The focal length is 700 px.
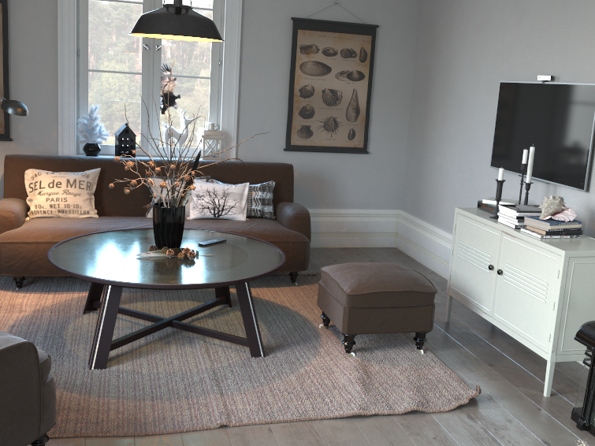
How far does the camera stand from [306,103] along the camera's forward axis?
6.08 meters

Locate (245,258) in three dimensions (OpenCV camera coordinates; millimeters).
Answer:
(-290, 200, 3916)

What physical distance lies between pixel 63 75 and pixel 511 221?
367 cm

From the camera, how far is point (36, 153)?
223 inches

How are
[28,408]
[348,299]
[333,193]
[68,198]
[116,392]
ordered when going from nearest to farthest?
[28,408]
[116,392]
[348,299]
[68,198]
[333,193]

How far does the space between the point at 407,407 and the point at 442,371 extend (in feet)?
1.78

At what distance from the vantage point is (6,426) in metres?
2.40

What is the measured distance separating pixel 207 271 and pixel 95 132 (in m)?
2.50

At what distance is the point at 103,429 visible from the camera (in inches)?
115

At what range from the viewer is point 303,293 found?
16.2 ft

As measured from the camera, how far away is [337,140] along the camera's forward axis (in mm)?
6231

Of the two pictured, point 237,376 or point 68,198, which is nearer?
point 237,376

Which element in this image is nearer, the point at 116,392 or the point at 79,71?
the point at 116,392

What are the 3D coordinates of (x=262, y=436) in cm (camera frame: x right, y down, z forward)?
(-15, 90, 297)

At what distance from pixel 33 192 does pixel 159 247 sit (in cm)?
157

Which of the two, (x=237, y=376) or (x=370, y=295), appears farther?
(x=370, y=295)

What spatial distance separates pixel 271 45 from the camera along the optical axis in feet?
19.5

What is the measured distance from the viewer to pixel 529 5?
4.52m

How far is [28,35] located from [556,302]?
4356 mm

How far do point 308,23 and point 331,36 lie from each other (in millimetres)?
231

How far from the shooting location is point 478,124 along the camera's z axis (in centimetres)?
516

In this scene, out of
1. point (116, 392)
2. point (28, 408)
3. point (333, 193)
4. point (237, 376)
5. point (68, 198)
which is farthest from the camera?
point (333, 193)

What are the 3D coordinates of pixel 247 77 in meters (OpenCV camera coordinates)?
(-0.43, -1.24, 5.95)
